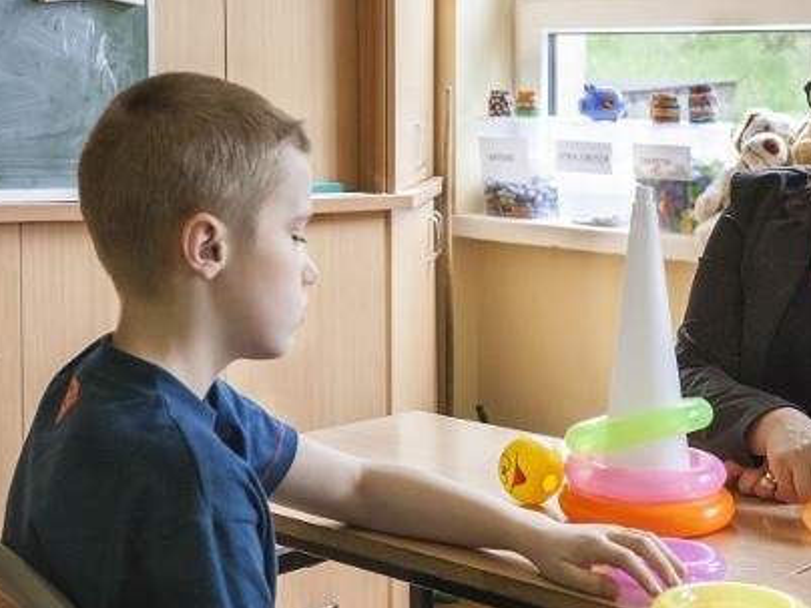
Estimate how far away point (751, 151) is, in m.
3.010
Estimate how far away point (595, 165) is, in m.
3.436
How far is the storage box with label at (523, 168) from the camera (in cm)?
352.7
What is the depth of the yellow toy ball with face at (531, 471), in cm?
169.5
